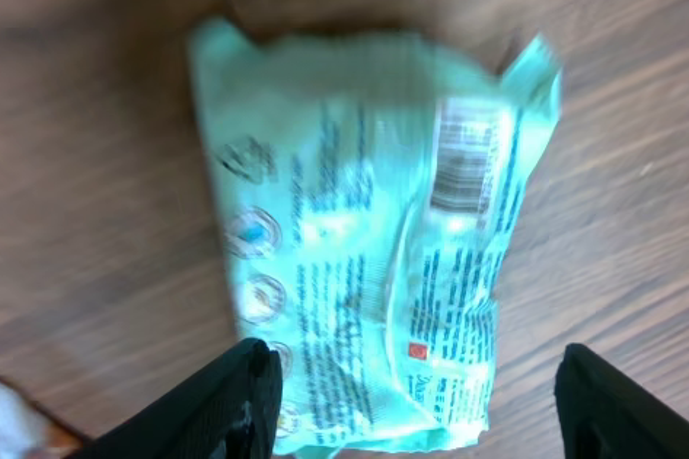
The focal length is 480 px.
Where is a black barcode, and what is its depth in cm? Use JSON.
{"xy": [465, 153], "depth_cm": 10.3}
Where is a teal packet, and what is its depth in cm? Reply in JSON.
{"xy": [375, 143], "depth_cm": 10.0}
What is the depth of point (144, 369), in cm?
15.7
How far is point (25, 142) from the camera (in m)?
0.114
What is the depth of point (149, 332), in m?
0.149
